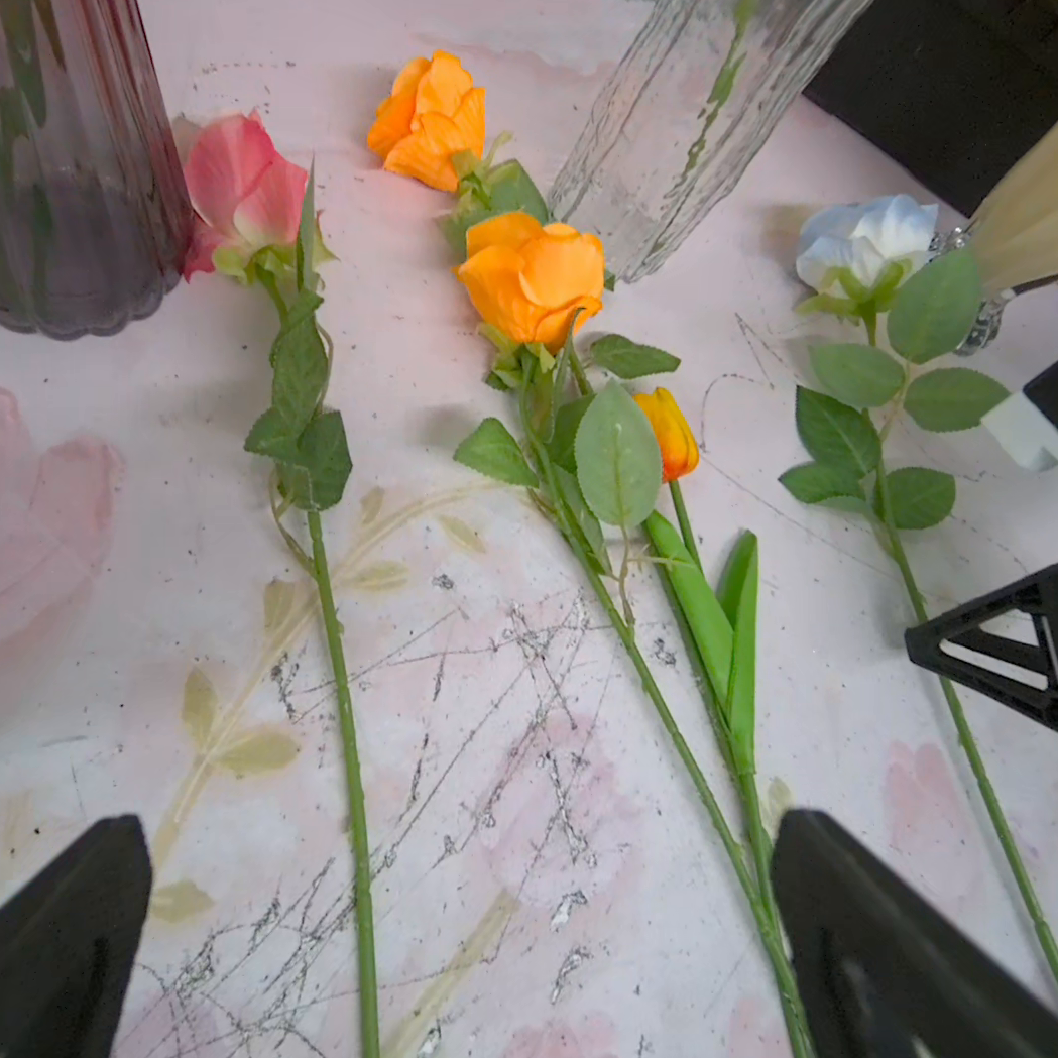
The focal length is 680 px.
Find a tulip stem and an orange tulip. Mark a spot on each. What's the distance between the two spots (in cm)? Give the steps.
Tulip stem: at (322, 567), depth ~ 27.7 cm
Orange tulip: at (429, 125), depth ~ 34.4 cm
Offset in the image plane ~ 20.4 cm
Depth offset = 34.4 - 27.7 = 6.7 cm
Total distance = sqrt(offset in the image plane**2 + depth offset**2) = sqrt(20.4**2 + 6.7**2) = 21.5 cm
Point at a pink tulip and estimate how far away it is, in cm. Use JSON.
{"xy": [247, 189], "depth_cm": 29.0}
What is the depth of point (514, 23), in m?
0.463
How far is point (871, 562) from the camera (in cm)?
38.2
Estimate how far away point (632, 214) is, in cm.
35.6
